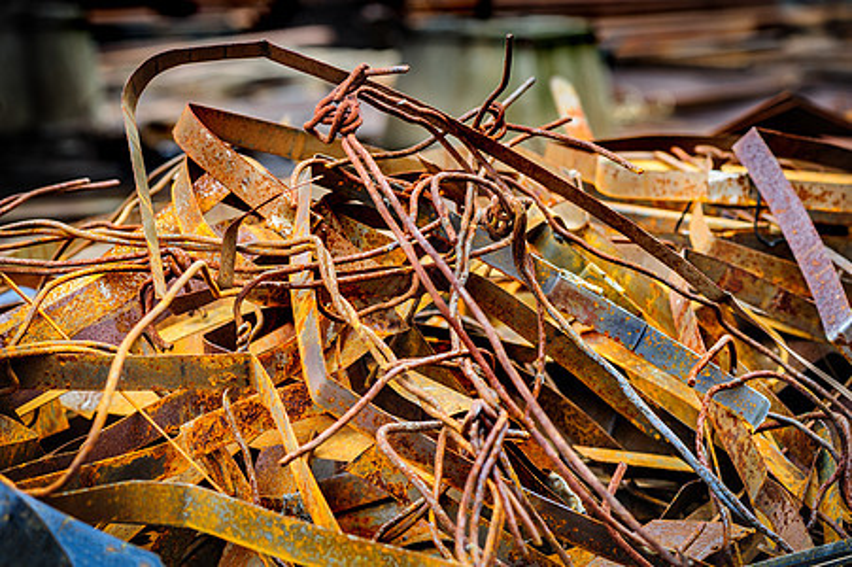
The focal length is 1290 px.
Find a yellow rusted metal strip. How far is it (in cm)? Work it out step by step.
Pixel: (293, 445)
Endpoints: (252, 358), (327, 528)
Span in pixels = √((327 − 252)² + (528 − 358)²) = 186 px
True span ≈ 23.9 cm
Distance from the camera = focal length × true span ÷ span in pixels = 1290 × 23.9 ÷ 186 = 165.8 cm
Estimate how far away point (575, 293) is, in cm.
190.7
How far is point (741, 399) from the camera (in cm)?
185.4
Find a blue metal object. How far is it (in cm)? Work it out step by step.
Pixel: (626, 327)
Endpoints: (452, 218), (766, 414)
Span in pixels = √((766 − 452)² + (414 − 218)²) = 370 px
True span ≈ 54.3 cm
Distance from the camera = focal length × true span ÷ span in pixels = 1290 × 54.3 ÷ 370 = 189.3 cm
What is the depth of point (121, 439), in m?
1.829
